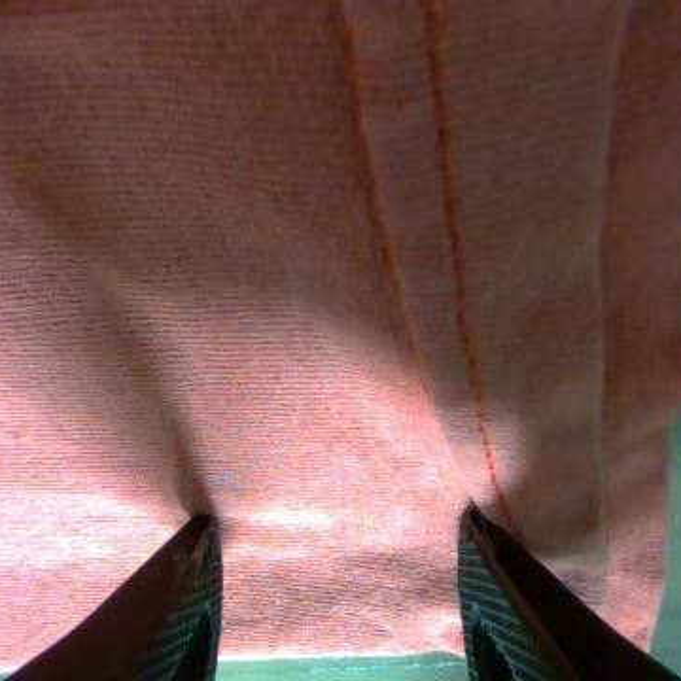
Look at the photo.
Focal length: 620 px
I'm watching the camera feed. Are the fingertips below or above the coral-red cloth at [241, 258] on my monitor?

Below

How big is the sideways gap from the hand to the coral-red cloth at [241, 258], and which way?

Left: 1.0 cm

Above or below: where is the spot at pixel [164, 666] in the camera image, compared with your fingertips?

Below

